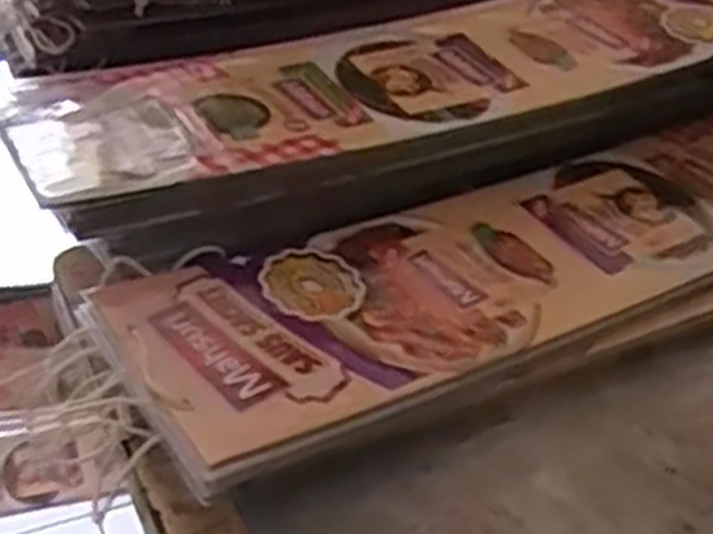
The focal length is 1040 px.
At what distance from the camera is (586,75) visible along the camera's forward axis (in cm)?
65.6

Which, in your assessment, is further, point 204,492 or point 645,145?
point 645,145

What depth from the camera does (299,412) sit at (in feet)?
1.512

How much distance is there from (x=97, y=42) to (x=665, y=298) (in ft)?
1.330

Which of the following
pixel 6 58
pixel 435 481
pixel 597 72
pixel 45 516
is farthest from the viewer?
pixel 45 516

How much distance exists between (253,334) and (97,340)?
7.3 cm

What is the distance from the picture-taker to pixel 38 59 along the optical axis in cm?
70.7

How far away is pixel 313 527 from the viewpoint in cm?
46.1

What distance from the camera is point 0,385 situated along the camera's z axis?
165.2cm

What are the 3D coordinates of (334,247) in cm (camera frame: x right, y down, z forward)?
(-1.1, -1.1, 55.6)

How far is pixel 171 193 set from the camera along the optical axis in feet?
1.709

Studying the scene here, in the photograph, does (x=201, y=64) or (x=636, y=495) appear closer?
(x=636, y=495)

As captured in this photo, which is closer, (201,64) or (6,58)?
(201,64)

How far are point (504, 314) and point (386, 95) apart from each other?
160 mm

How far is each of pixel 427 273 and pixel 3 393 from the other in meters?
1.248

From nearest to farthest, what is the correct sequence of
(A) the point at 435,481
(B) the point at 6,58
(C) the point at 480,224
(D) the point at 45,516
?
1. (A) the point at 435,481
2. (C) the point at 480,224
3. (B) the point at 6,58
4. (D) the point at 45,516

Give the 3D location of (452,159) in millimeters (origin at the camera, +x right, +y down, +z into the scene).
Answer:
(58, -65, 617)

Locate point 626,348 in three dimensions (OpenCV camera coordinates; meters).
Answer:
(0.143, 0.043, 0.546)

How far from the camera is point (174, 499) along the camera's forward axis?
465 mm

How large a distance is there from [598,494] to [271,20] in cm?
44.5

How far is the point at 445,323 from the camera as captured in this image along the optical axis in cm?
51.8

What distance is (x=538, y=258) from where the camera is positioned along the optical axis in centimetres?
57.9

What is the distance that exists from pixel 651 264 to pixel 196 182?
260 mm
